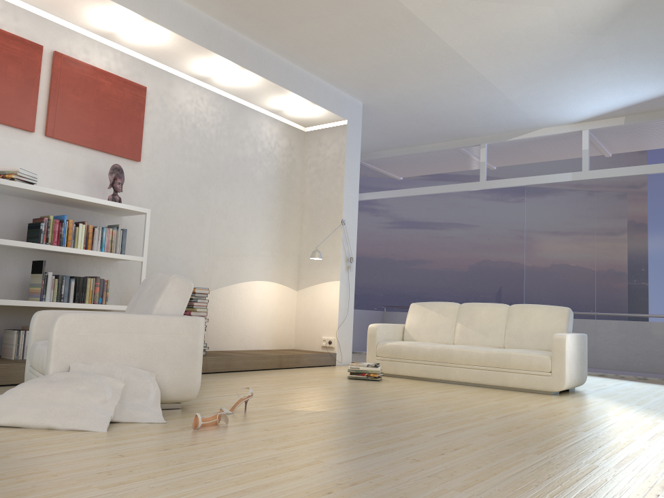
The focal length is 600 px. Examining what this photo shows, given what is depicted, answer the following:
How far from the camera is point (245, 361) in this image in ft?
20.9

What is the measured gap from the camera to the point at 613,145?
9.48 m

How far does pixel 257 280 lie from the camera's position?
24.9ft

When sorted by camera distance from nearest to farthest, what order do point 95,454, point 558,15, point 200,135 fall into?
point 95,454 < point 558,15 < point 200,135

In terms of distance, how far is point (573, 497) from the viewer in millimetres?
2229

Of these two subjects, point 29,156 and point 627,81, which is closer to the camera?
point 29,156

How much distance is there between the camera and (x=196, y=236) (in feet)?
22.3

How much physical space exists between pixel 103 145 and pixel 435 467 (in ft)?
15.2

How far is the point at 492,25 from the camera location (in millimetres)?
6038

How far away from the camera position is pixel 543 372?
5620mm

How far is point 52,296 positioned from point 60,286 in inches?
4.3

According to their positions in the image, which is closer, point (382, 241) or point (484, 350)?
point (484, 350)

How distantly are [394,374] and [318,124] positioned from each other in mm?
3635

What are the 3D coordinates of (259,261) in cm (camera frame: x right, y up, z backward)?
(-92, -16, -763)

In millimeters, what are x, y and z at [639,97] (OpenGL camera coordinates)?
(3913, 1928, -7729)

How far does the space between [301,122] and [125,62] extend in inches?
107

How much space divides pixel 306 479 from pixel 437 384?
398cm

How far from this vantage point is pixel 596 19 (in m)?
5.83

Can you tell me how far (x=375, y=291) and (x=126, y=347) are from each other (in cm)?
1098

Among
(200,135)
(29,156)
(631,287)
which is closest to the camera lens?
(29,156)

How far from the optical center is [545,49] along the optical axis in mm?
6503

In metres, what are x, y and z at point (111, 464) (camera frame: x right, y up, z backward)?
(-0.87, -0.85, -2.37)

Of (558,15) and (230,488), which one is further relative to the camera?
(558,15)
